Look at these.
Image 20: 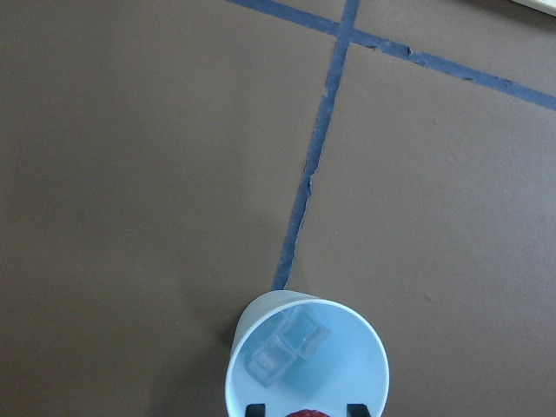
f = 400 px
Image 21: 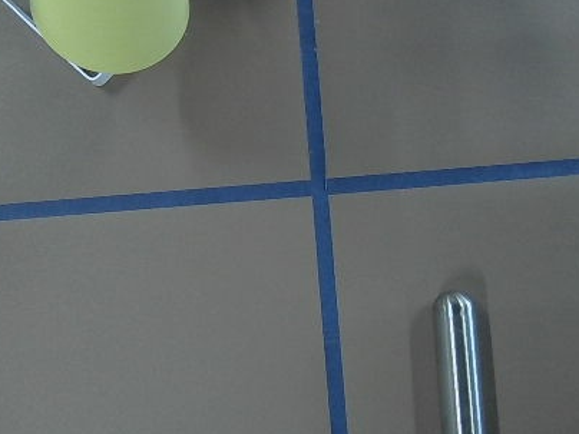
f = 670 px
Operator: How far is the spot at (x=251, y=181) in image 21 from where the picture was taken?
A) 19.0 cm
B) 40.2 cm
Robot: B
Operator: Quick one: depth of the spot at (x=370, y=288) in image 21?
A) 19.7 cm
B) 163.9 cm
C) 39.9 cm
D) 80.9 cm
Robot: C
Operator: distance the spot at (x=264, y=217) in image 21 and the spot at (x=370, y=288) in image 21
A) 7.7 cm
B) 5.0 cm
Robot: A
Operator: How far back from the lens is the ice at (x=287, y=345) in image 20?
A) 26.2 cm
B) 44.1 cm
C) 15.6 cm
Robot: A
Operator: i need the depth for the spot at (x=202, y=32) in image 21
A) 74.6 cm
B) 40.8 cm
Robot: B
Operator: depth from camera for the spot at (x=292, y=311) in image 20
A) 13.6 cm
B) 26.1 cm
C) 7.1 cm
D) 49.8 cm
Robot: B
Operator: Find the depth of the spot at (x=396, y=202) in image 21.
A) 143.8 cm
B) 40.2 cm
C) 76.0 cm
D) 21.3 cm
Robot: B
